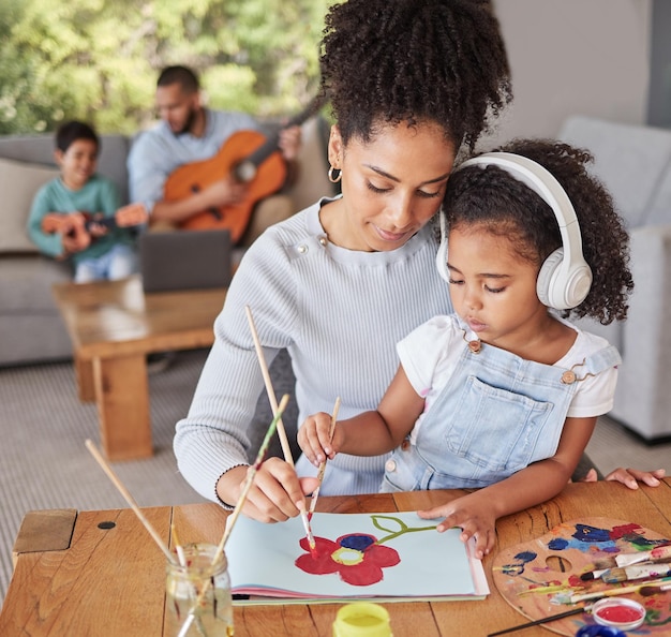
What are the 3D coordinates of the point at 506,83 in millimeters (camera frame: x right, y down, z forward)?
(230, -317, 1263)

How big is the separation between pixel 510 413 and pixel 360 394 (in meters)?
0.26

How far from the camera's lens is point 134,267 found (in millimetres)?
3785

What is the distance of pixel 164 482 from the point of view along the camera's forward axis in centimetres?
270

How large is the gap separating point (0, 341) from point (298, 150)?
4.97 ft

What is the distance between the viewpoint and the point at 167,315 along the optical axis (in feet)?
9.41

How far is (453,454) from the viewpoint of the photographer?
4.20 ft

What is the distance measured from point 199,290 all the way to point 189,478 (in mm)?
1973

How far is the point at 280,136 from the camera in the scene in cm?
409

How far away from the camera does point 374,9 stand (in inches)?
47.3

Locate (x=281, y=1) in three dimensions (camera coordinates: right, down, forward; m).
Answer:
(-0.28, -1.66, 4.90)

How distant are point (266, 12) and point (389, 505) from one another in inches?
164

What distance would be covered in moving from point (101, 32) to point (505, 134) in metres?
2.07

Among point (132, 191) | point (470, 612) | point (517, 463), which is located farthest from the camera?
point (132, 191)

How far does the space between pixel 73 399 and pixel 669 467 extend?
6.61 feet

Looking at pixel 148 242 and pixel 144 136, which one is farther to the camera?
pixel 144 136

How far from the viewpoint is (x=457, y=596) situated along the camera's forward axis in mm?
959

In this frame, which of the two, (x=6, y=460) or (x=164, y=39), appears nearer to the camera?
(x=6, y=460)

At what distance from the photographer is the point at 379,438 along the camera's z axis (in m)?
1.30

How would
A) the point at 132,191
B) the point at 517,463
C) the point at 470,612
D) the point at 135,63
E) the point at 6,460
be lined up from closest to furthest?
the point at 470,612
the point at 517,463
the point at 6,460
the point at 132,191
the point at 135,63

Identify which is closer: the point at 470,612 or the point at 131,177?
the point at 470,612

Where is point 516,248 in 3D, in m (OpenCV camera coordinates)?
(0.23, -0.09, 1.21)

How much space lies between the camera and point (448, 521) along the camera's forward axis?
1089 mm
